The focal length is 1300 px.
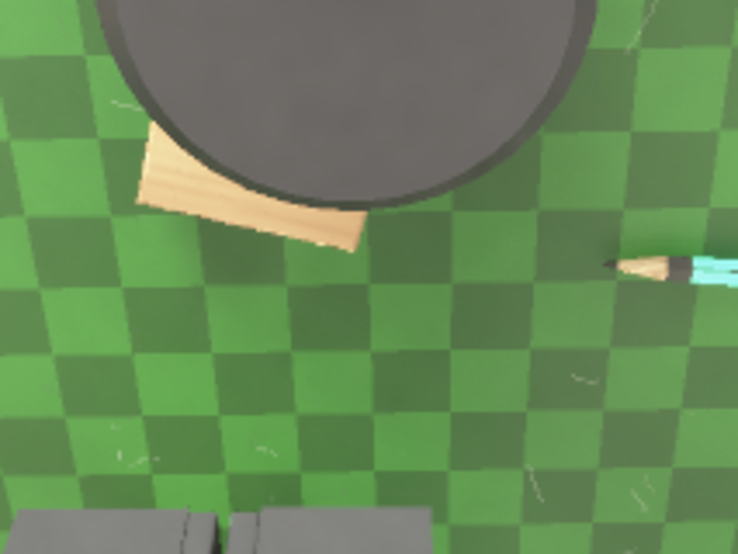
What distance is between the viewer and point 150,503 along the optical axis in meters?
0.389

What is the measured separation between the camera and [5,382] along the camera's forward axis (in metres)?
0.365

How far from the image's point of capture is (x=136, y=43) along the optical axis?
192mm

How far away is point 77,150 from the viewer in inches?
12.81

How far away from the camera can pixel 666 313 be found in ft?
1.146

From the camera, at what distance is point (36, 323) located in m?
0.354

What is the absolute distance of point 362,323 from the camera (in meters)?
0.352
